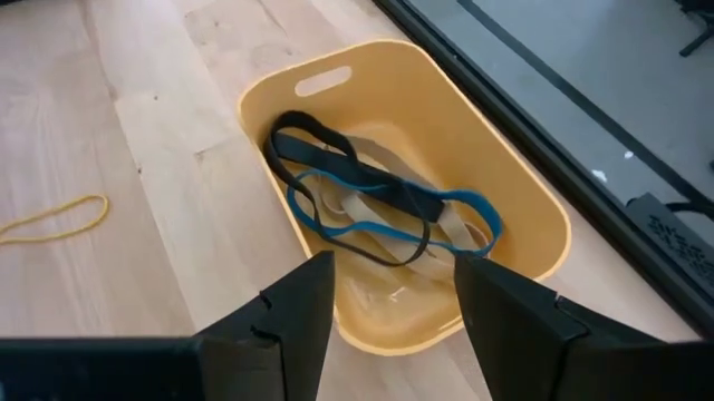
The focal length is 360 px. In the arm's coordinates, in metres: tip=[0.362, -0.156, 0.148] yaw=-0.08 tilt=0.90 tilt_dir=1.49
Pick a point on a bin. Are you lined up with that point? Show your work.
Bin: pixel (508, 184)
Going straight down, the gripper lands at: (375, 346)
Offset right in the image ≈ 0.085 m
Offset up in the image ≈ 0.090 m
Image right, in the arm's axes = (cos(yaw), sin(yaw)) = (cos(-0.08), sin(-0.08)) = (0.997, -0.080)
Image up, in the arm's axes = (-sin(yaw), cos(yaw)) = (0.080, 0.997)
Move = offset right × image right + offset up × image up = 0.085 × (0.997, -0.080) + 0.090 × (0.080, 0.997) = (0.092, 0.083) m
Goal = tip + move = (0.362, -0.156) + (0.092, 0.083) = (0.454, -0.073) m
Length of the move = √(0.092² + 0.083²) = 0.124 m
Lined up (within 0.02 m)? 0.124 ≥ 0.02, so no
